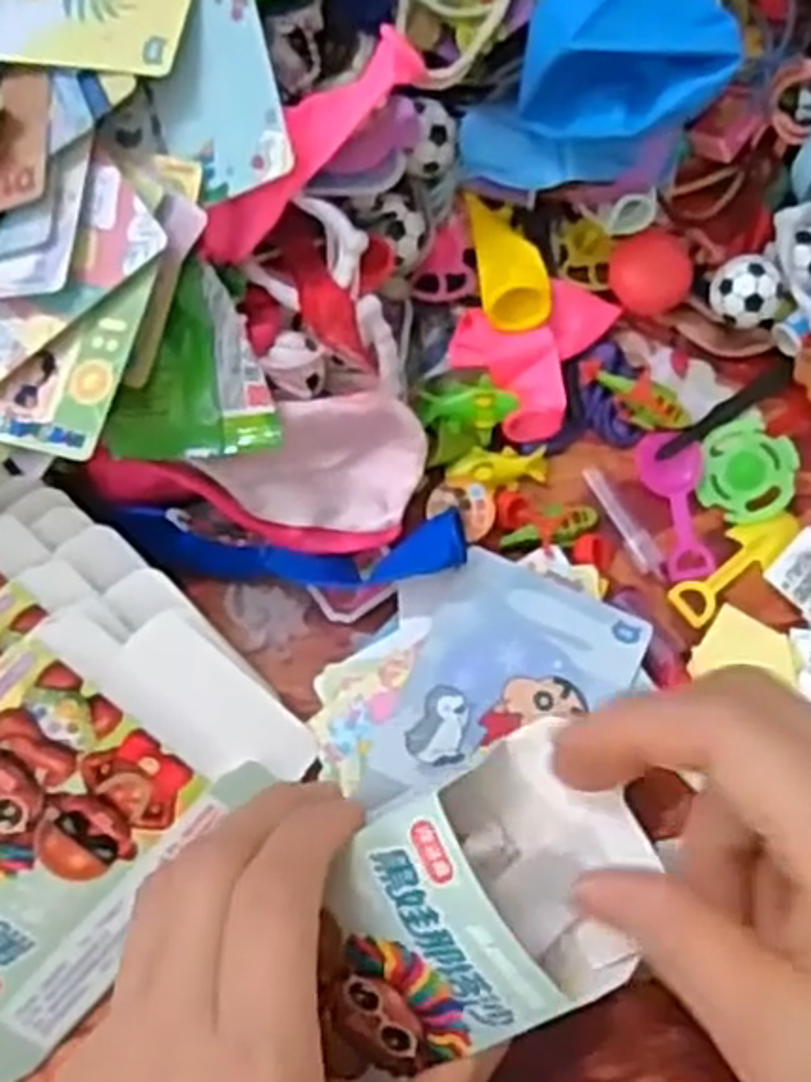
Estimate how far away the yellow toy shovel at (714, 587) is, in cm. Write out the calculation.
Edges: (680, 617), (789, 513)
Real size ≈ 4.7 cm
Size in the image = √((789 - 680)² + (617 - 513)²) = 151 px
Focal length ≈ 1200 px
Distance = focal length × real size / size in the image = 1200 × 4.7 / 151 = 37.4 cm
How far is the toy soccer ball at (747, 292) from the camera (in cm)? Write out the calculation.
Edges: (707, 296), (785, 295)
Real size ≈ 2.5 cm
Size in the image = √((785 - 707)² + (296 - 295)²) = 78 px
Distance = focal length × real size / size in the image = 1200 × 2.5 / 78 = 38.5 cm
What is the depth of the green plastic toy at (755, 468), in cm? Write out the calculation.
Edges: (748, 412), (748, 523)
Real size ≈ 3.5 cm
Size in the image = 523 - 412 = 111 px
Distance = focal length × real size / size in the image = 1200 × 3.5 / 111 = 37.8 cm
